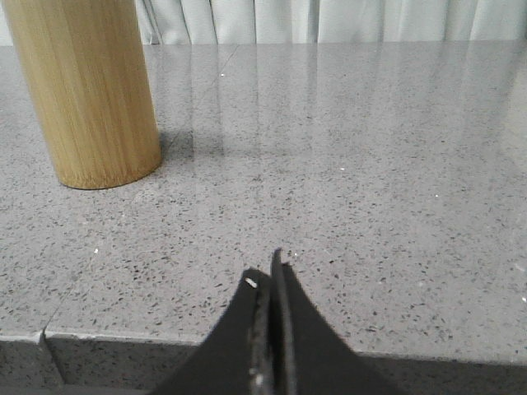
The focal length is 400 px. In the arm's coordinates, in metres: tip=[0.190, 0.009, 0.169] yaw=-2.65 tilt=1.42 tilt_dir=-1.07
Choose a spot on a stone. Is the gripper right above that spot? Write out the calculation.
Stone: at (50, 346)
Where the gripper would land: below the image
Gap right in the image: about -0.104 m
Gap up in the image: about 0.042 m
Image right, in the arm's axes = (cos(yaw), sin(yaw)) = (cos(-2.65), sin(-2.65)) = (-0.882, -0.472)
Image up, in the arm's axes = (-sin(yaw), cos(yaw)) = (0.472, -0.882)
Move = gap right * image right + gap up * image up = -0.104 * (-0.882, -0.472) + 0.042 * (0.472, -0.882) = (0.112, 0.012) m
Target = tip + move = (0.190, 0.009) + (0.112, 0.012) = (0.302, 0.021) m
Distance to move = sqrt(0.112^2 + 0.012^2) = 0.113 m
Lined up (within 0.02 m)? 0.113 >= 0.02, so no
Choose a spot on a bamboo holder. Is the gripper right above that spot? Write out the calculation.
Bamboo holder: at (86, 86)
Where the gripper would land: below the image
Gap right in the image: about -0.113 m
Gap up in the image: about 0.173 m
Image right, in the arm's axes = (cos(yaw), sin(yaw)) = (cos(-2.65), sin(-2.65)) = (-0.882, -0.472)
Image up, in the arm's axes = (-sin(yaw), cos(yaw)) = (0.472, -0.882)
Move = gap right * image right + gap up * image up = -0.113 * (-0.882, -0.472) + 0.173 * (0.472, -0.882) = (0.181, -0.099) m
Target = tip + move = (0.190, 0.009) + (0.181, -0.099) = (0.371, -0.090) m
Distance to move = sqrt(0.181^2 + (-0.099)^2) = 0.206 m
Lined up (within 0.02 m)? 0.206 >= 0.02, so no
